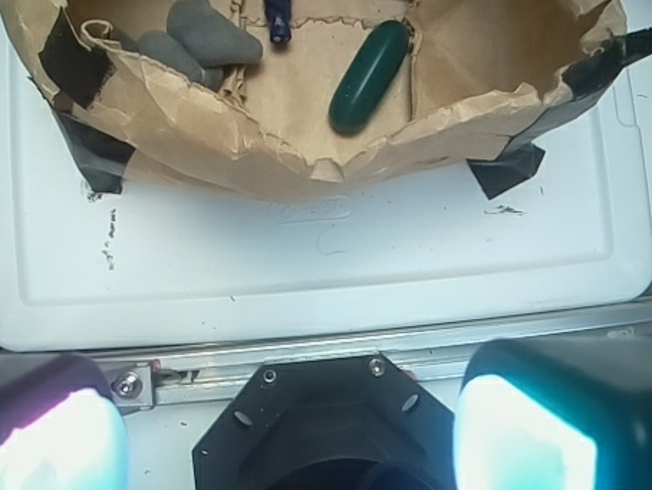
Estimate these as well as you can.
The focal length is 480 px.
Quick sanity check: the spot at <55, 203> more than 15 cm out from the camera? Answer yes or no.
yes
How far apart are the spot at <417, 362> and the spot at <210, 357> in real space, point to point?
12.2 cm
Find the bag. Give the pixel, then the depth in centimeters.
<263, 161>, 15.6 cm
Point to the white lid, then give the depth in centimeters.
<308, 263>, 28.3 cm
Give a pixel on the pickle, and its distance along the optical axis in centimeters.
<368, 75>, 27.0 cm
